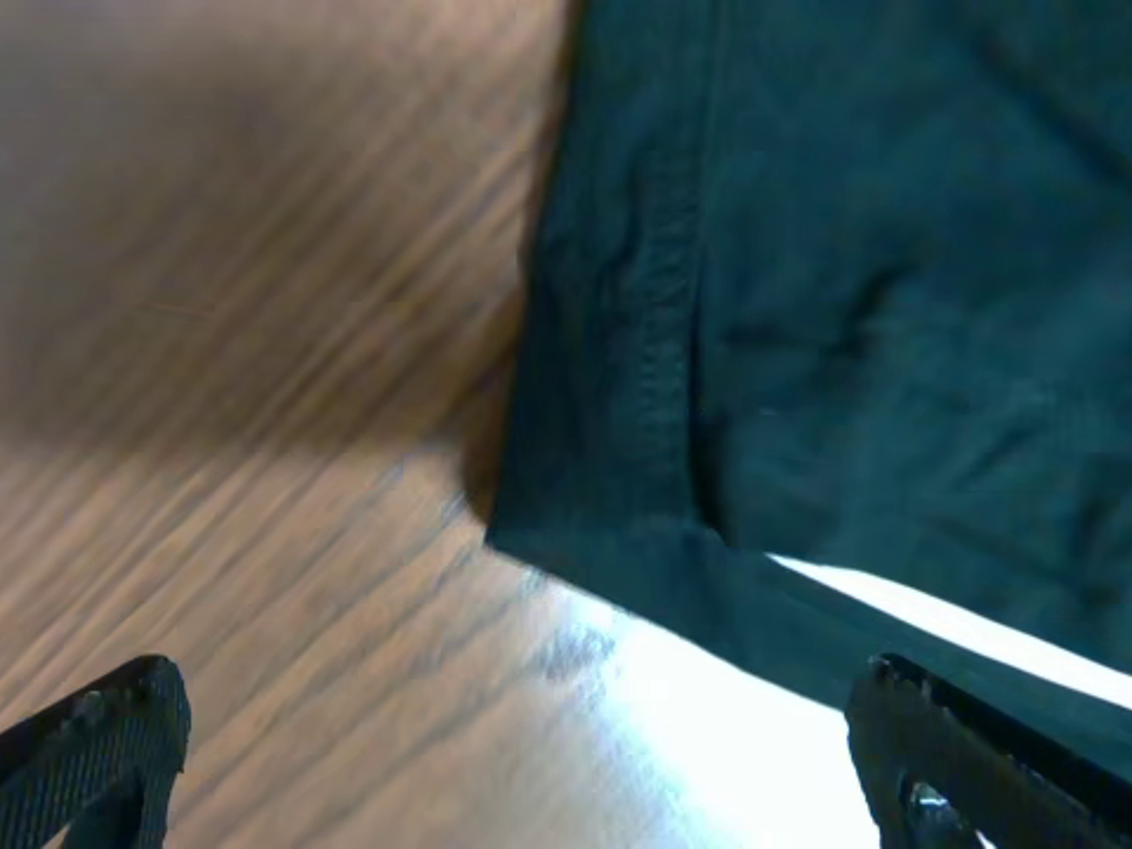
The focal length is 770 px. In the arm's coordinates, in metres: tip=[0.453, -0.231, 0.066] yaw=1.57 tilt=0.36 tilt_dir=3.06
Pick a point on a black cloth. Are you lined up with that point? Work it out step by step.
Black cloth: at (897, 364)
Spot straight below the gripper: (507, 545)
Gap right in the picture ~ 0.085 m
Gap up in the picture ~ 0.041 m
Picture right, in the arm's axes = (cos(yaw), sin(yaw)) = (cos(1.57), sin(1.57)) = (0.001, 1.000)
Picture up, in the arm's axes = (-sin(yaw), cos(yaw)) = (-1.000, 0.001)
Move = gap right * picture right + gap up * picture up = 0.085 * (0.001, 1.000) + 0.041 * (-1.000, 0.001) = (-0.041, 0.085) m
Goal = tip + move = (0.453, -0.231) + (-0.041, 0.085) = (0.412, -0.146) m
Length of the move = sqrt((-0.041)**2 + 0.085**2) = 0.094 m
Lined up (within 0.02 m)? 0.094 >= 0.02, so no
